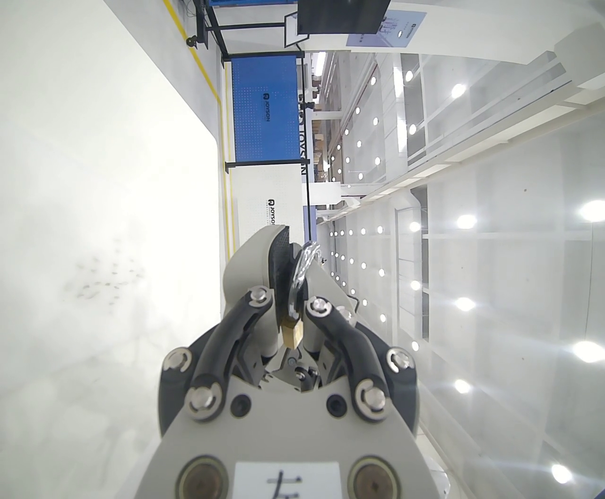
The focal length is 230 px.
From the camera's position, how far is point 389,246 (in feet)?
19.807

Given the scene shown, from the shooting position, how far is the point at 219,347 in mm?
73

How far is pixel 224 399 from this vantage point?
61mm

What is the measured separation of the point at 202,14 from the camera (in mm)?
1879

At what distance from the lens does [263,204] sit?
124.57 inches

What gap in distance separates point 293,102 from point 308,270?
3.534 meters

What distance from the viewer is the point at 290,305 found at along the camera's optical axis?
11.4 centimetres

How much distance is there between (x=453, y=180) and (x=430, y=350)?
11.866ft

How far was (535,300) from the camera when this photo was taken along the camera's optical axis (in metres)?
3.099

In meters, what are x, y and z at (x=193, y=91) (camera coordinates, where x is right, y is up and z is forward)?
(-0.963, 1.510, 2.084)

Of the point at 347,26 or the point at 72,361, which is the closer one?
the point at 72,361

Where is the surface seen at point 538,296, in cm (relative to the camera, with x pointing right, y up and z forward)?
(360.4, -69.3, 307.3)

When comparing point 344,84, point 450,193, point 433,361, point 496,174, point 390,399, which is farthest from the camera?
point 344,84

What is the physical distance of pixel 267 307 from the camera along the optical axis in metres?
0.090

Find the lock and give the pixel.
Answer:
[302,270]

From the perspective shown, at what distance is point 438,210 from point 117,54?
5.479 meters

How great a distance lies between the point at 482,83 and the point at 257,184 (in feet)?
13.467

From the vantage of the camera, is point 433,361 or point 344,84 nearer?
point 433,361
